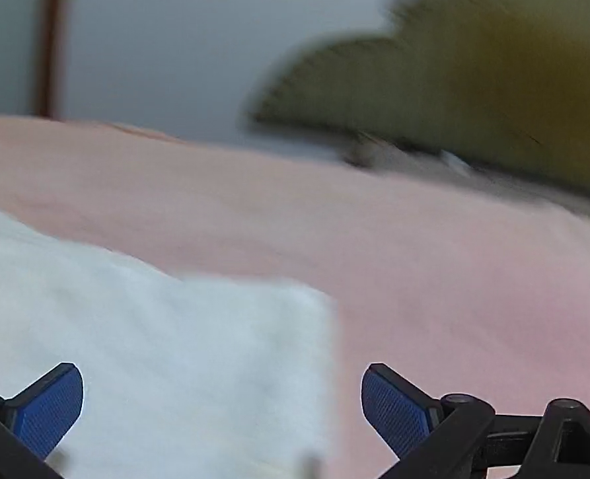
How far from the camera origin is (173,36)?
1.52 m

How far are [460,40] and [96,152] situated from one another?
3.716 feet

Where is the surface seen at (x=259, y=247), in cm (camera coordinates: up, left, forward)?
(-0.9, 3.9, 53.6)

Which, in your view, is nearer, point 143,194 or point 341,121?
point 143,194

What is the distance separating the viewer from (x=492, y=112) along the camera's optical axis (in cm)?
140.0

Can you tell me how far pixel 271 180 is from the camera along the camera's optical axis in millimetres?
751

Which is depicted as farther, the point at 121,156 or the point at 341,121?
the point at 341,121

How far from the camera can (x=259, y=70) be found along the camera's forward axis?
1524mm

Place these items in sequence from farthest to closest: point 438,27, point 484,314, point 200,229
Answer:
point 438,27
point 200,229
point 484,314

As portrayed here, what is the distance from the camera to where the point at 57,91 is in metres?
1.58

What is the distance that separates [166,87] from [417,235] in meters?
1.22

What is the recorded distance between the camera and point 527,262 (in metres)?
0.63

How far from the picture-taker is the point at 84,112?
163.7 cm

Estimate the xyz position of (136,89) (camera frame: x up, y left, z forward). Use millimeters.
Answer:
(526, 537, 1591)

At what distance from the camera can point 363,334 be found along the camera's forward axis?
41.2 cm

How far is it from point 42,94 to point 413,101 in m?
1.28

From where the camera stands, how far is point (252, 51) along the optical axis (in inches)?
59.35

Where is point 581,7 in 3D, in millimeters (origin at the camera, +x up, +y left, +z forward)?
(716, -914, 1223)

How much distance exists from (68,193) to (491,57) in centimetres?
128.1

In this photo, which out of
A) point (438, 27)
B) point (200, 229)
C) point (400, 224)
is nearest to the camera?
point (200, 229)

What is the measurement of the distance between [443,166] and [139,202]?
39.14 inches

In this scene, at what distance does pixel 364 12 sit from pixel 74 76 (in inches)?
40.60

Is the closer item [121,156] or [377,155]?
[121,156]
